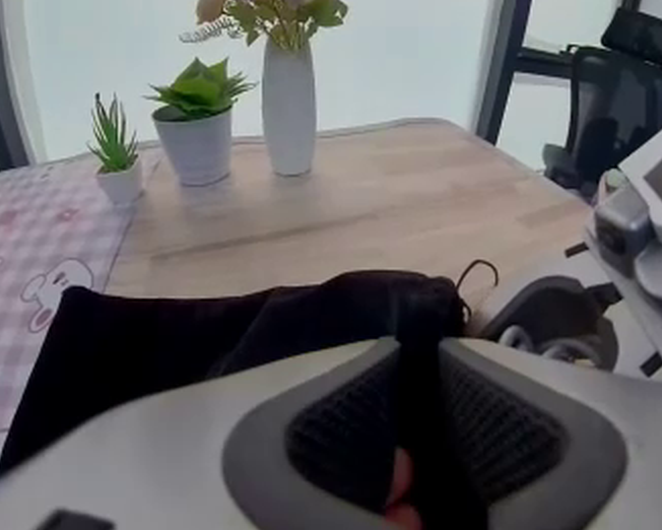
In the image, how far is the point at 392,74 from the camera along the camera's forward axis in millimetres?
890

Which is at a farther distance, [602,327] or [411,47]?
[411,47]

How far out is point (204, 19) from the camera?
0.927 ft

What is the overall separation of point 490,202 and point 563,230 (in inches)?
4.38

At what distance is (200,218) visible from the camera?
37.7 centimetres

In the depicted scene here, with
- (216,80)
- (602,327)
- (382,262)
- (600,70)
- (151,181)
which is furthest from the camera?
(600,70)

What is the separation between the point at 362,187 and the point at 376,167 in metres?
0.069

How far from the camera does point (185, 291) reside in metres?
0.297

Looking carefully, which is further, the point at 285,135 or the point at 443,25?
the point at 443,25

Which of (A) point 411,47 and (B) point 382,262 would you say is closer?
(B) point 382,262

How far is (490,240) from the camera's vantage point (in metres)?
0.330

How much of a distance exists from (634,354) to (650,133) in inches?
49.42

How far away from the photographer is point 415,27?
78.5 cm

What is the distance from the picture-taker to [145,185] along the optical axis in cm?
43.0

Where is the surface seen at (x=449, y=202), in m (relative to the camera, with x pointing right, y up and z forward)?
(0.160, 0.083, 0.389)

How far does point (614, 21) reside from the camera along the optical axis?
0.528 metres

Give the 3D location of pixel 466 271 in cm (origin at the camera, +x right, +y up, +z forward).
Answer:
(13.6, -1.0, 29.7)

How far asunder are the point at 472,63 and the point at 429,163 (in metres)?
0.801

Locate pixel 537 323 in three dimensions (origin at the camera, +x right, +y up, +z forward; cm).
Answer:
(11.2, -3.9, 14.9)

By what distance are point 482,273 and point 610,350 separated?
0.670 feet

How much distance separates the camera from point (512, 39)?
2.522ft

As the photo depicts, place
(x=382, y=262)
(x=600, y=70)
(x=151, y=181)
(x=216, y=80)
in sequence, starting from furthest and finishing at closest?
1. (x=600, y=70)
2. (x=151, y=181)
3. (x=216, y=80)
4. (x=382, y=262)

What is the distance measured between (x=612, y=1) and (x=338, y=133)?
166.0 cm
